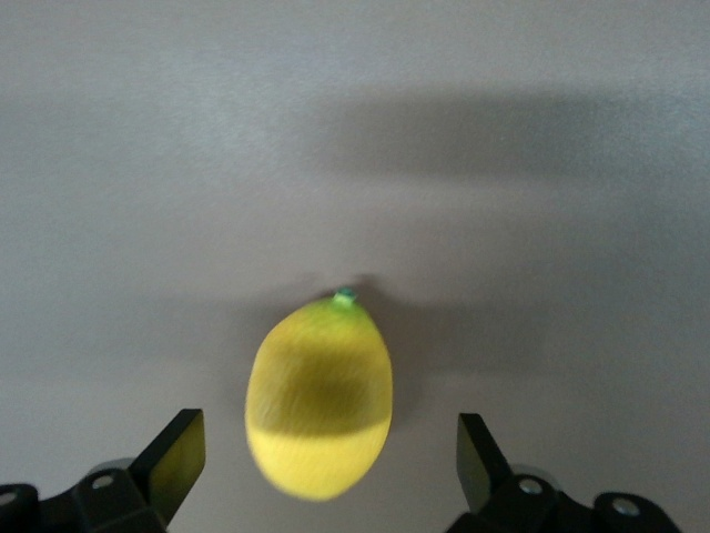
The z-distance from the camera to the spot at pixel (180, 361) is 22 cm.
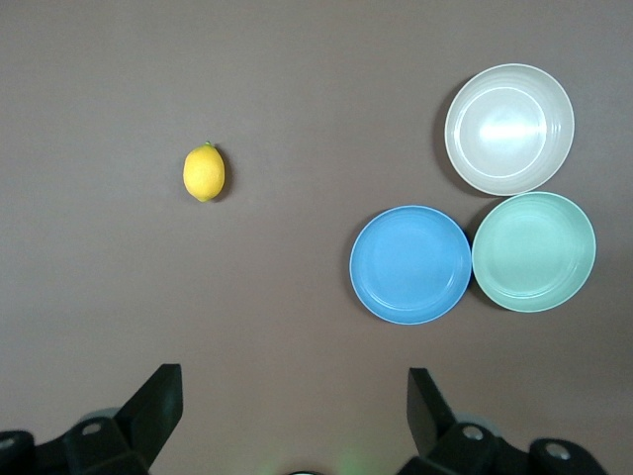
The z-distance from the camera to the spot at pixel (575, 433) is 68 cm.
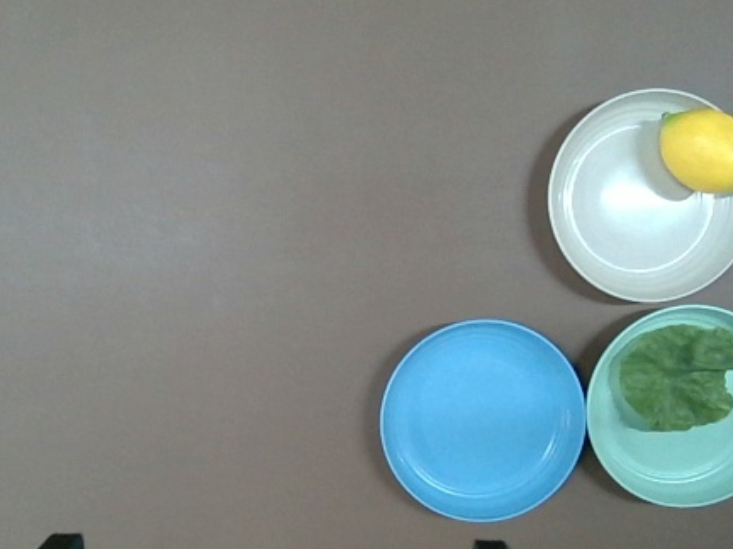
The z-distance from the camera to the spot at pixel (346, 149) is 65 cm.
